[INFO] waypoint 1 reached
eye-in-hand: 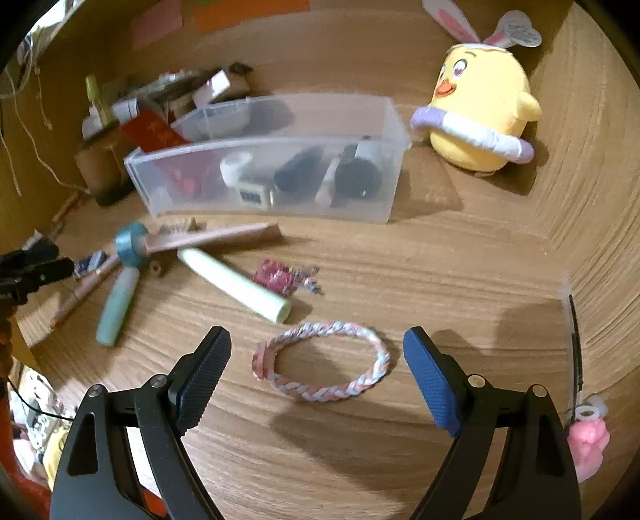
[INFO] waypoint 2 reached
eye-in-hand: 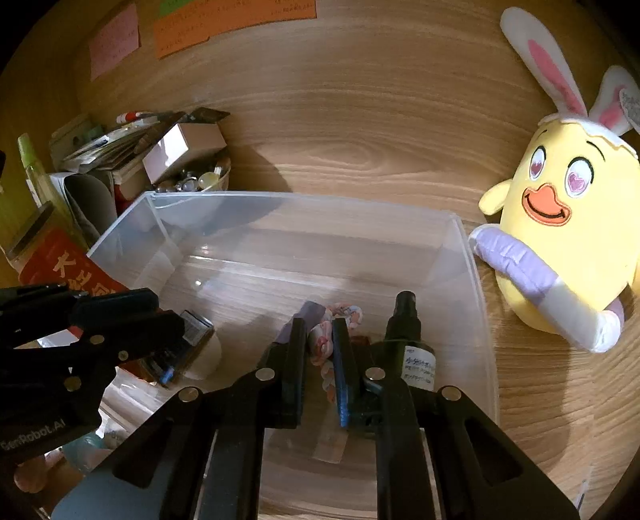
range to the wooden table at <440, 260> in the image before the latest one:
17.3 centimetres.
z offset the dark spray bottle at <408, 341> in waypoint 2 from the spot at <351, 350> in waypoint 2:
2.8 centimetres.
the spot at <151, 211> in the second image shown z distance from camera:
18.8 centimetres.
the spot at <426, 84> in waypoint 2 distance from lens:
16.3 centimetres.
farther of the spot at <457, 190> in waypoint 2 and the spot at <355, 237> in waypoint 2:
The spot at <457, 190> in waypoint 2.
